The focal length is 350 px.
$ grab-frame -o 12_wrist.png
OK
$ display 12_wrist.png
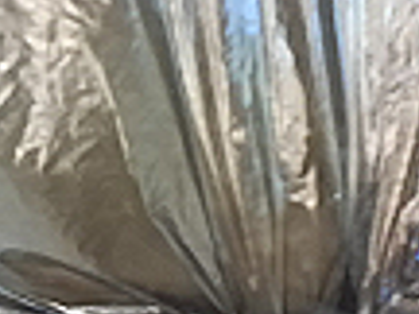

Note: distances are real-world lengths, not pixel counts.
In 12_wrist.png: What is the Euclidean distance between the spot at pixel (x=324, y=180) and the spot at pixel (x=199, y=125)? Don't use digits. five centimetres
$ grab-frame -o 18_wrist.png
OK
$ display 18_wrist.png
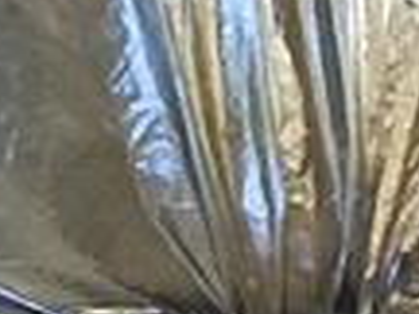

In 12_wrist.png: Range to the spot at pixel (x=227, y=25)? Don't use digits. twelve centimetres
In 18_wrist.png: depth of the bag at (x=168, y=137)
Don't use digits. twelve centimetres
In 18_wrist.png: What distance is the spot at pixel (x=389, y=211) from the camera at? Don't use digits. twelve centimetres
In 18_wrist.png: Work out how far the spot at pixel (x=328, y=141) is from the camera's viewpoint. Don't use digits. twelve centimetres
